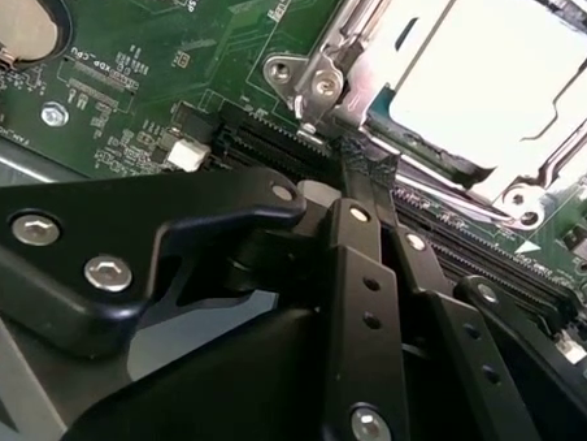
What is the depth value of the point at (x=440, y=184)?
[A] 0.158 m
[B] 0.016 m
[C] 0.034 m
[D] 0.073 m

[A]

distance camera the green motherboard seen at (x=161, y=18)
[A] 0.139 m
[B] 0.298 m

[A]

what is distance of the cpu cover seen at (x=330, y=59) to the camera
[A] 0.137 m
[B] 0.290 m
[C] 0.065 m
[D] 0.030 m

[A]

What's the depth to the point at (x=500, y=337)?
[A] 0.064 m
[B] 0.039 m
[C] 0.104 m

[C]

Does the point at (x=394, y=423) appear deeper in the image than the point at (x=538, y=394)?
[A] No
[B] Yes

[A]

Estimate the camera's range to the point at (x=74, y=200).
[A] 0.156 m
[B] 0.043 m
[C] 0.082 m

[C]

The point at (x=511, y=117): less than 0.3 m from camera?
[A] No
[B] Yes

[B]

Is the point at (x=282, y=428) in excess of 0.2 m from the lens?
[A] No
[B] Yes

[A]

